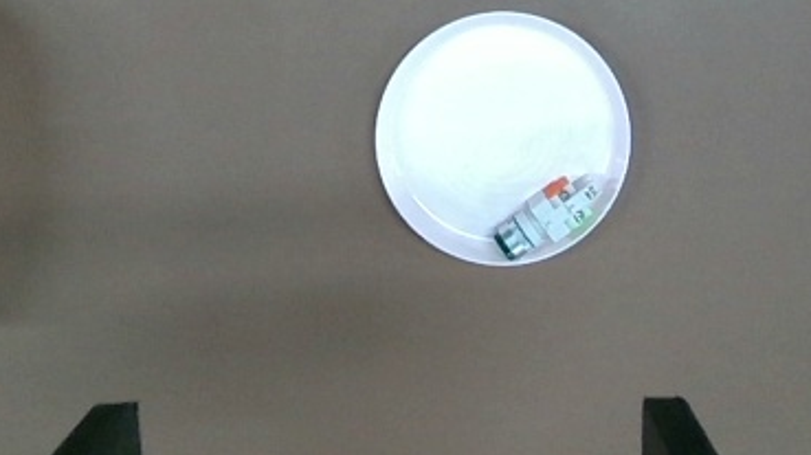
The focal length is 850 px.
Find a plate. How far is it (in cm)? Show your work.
Pixel: (478, 115)
Endpoints: (374, 138), (629, 138)
Size in pixels = 629 − 374 = 255 px
Physical size ≈ 18.6 cm
Distance = focal length × physical size ÷ size in pixels = 850 × 18.6 ÷ 255 = 62.0 cm
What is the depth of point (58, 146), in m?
0.643
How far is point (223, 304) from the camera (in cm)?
64.7
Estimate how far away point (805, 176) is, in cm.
63.0
